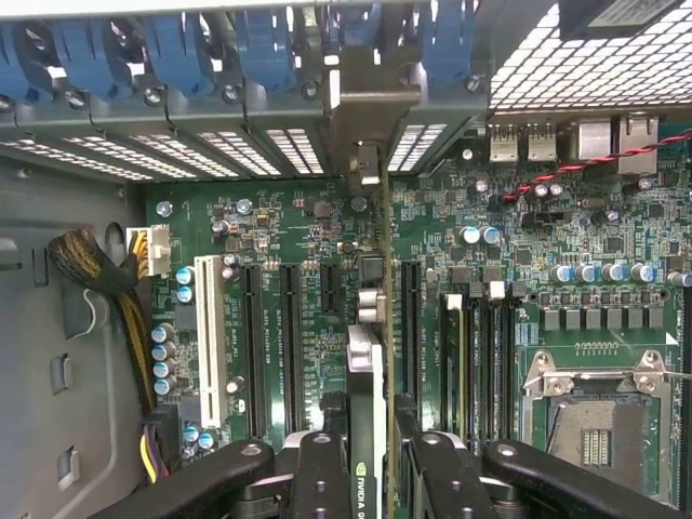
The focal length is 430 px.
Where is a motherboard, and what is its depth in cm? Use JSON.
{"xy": [539, 316], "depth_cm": 21.7}
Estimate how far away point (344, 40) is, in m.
0.102
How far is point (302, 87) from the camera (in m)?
0.107
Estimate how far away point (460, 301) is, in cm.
19.9
